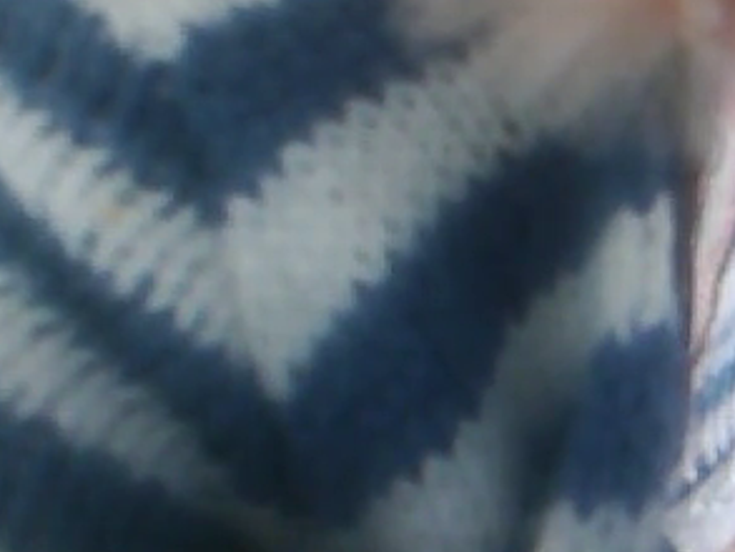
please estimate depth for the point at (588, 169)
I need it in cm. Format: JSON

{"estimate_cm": 9.0}

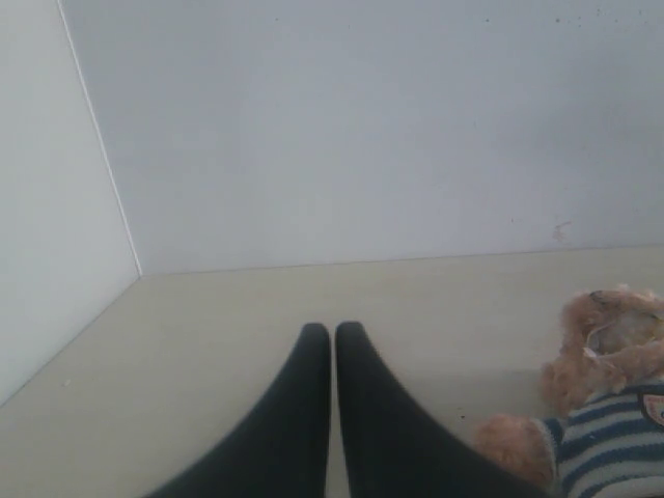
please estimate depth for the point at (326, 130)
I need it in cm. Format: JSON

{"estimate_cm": 62.9}

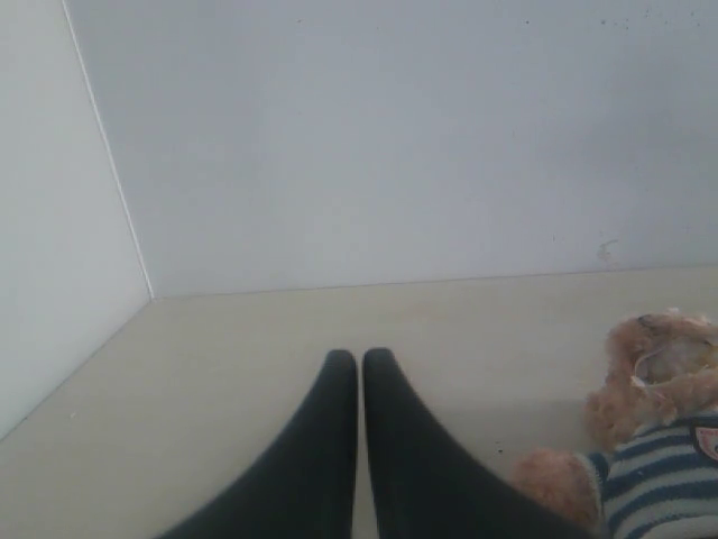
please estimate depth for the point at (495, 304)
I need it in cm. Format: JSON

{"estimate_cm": 62.6}

